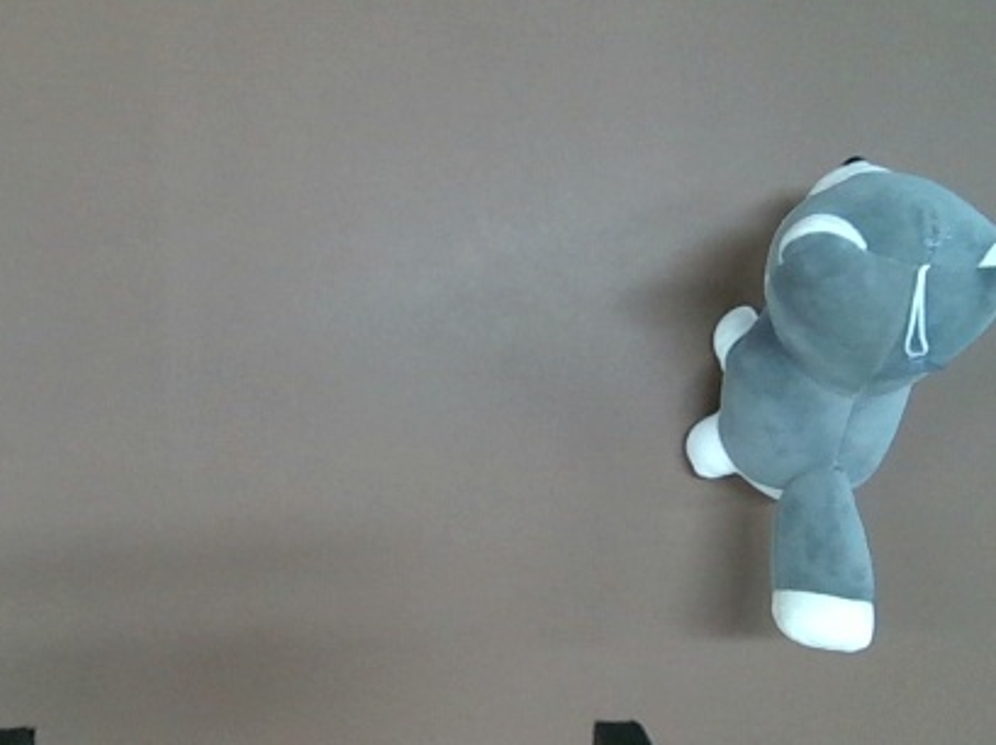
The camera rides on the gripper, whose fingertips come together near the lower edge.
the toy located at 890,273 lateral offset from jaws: 26.8 cm to the right.
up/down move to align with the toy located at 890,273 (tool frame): 8.6 cm up.
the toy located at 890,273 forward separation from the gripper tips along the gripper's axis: 31.1 cm.
